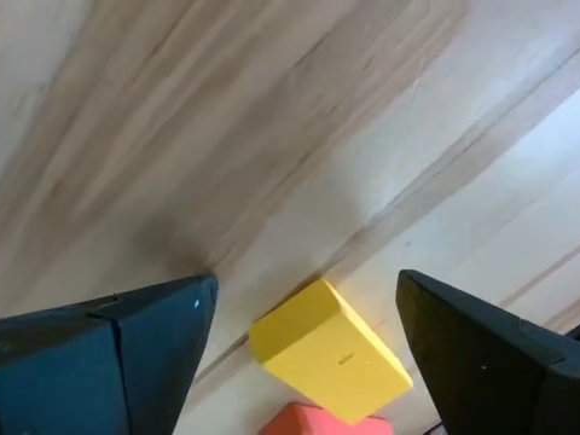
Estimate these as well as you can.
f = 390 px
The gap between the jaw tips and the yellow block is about 0.022 meters.
